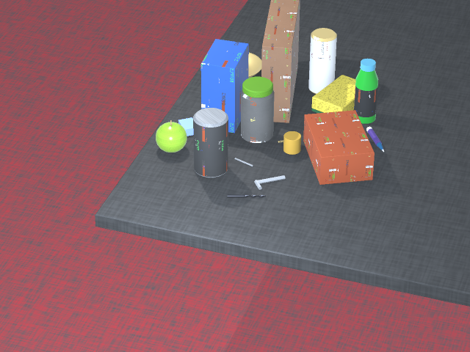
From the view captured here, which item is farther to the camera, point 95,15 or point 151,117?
point 95,15

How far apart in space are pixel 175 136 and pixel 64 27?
1.937 meters

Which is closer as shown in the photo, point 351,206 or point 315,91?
point 351,206

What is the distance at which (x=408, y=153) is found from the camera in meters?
2.928

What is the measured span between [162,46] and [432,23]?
144.4 centimetres

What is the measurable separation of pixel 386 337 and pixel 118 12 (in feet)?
5.757

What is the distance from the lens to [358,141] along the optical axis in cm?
284.8

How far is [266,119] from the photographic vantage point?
292.1cm

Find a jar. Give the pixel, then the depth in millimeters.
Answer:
[257, 110], 2902 millimeters

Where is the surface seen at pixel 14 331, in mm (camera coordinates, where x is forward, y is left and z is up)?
(3525, 520, -368)

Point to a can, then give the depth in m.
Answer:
(211, 142), 2.805 m

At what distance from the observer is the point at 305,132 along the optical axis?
2936 mm

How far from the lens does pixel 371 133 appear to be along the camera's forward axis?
2.969 m

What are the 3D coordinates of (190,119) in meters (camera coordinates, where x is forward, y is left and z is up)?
(2.994, 0.089, 0.113)

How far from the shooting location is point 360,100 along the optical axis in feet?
9.808

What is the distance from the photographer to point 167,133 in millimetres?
2891

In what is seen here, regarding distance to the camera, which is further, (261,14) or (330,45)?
(261,14)

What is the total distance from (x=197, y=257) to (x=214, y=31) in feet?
3.820

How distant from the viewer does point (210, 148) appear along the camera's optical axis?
281.2 centimetres
